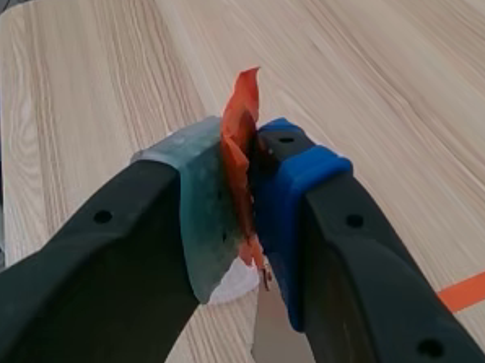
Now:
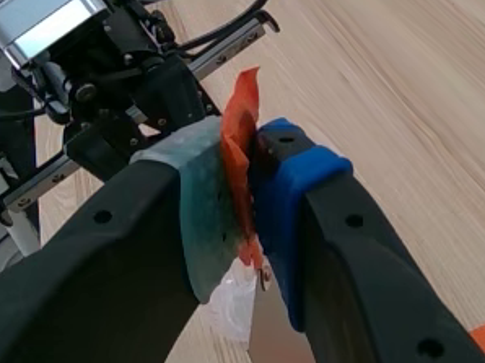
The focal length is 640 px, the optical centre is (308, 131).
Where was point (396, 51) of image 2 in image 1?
[368, 20]
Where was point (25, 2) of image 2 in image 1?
moved
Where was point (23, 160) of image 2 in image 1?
out of view
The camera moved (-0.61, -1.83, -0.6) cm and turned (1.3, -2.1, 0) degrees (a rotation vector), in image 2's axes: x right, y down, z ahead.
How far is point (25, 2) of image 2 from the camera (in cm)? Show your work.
In image 1: it moved, so can't triangulate
Estimated depth ≈ 29.7 cm
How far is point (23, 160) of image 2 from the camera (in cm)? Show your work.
In image 1: out of view, so can't triangulate
Estimated depth ≈ 134.5 cm
